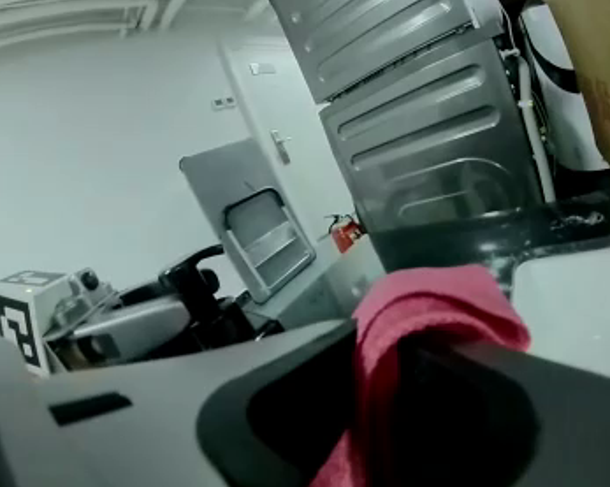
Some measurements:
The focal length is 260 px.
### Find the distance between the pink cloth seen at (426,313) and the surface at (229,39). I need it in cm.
Looks like 285 centimeters.

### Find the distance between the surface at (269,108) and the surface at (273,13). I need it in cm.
Looks like 104 centimeters.

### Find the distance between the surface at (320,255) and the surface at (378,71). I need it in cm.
Looks like 178 centimeters.

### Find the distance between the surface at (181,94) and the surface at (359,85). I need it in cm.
Looks like 184 centimeters.

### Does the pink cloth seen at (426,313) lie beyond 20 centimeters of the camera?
no

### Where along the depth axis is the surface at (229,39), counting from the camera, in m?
Somewhere near 2.08 meters.

